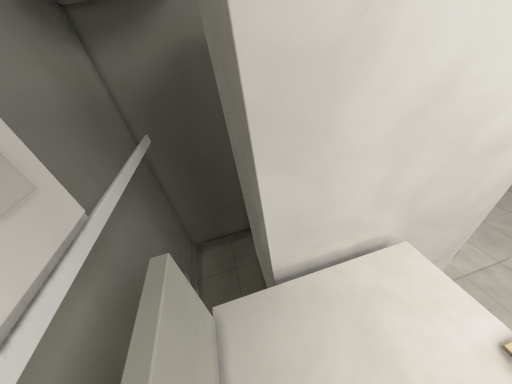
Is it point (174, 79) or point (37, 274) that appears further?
point (174, 79)

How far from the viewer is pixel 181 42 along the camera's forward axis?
3.920 feet

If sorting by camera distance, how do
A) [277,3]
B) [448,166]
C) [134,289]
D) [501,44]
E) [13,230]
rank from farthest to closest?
[134,289]
[448,166]
[501,44]
[277,3]
[13,230]

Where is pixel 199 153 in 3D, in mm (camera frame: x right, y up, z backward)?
(-480, 327, -1612)

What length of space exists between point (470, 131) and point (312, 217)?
62.4 cm

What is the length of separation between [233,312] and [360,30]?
36.94 inches

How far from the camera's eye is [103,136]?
1.057 meters

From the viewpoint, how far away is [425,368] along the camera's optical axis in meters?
0.550

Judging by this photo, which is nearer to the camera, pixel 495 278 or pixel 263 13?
pixel 263 13

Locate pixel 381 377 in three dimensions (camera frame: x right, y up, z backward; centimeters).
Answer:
(36.3, -53.6, -54.9)

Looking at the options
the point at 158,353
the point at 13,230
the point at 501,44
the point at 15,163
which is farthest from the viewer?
the point at 501,44

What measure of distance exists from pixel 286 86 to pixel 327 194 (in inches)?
14.95

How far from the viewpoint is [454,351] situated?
1.868ft

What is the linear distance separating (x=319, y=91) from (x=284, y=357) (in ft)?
2.609

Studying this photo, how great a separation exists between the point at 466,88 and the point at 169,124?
5.108 ft

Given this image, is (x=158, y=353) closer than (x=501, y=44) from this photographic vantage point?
Yes

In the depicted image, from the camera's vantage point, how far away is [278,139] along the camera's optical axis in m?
0.497

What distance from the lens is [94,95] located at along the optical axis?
1079 mm

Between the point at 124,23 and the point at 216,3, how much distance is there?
1.085m

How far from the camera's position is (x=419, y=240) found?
1.036 metres

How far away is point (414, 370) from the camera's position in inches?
21.66

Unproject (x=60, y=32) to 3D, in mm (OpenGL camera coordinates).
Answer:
(-965, 788, -938)

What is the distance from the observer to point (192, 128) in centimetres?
148.9
